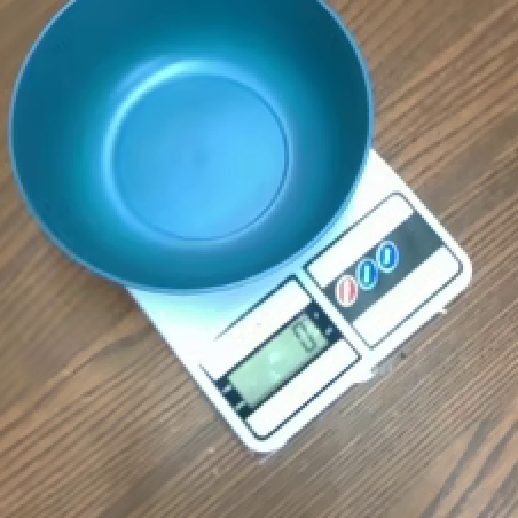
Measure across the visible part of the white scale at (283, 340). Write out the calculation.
Actual size ≈ 15.1 cm
Edges: (194, 378), (420, 204)
Apparent size = √((420 - 194)² + (378 - 204)²) = 285 px
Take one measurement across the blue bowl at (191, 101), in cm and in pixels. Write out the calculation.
Actual size ≈ 16.7 cm
Edges: (10, 123), (370, 123)
Apparent size = 370 - 10 = 360 px
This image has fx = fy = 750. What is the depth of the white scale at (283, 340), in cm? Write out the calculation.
Depth = focal length × actual size / apparent size = 750 × 15.1 / 285 = 39.7 cm
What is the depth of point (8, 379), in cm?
40.7
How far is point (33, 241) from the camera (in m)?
0.432
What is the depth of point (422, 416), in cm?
38.7
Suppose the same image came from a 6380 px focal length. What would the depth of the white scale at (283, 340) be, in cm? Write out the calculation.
Depth = focal length × actual size / apparent size = 6380 × 15.1 / 285 = 338.0 cm
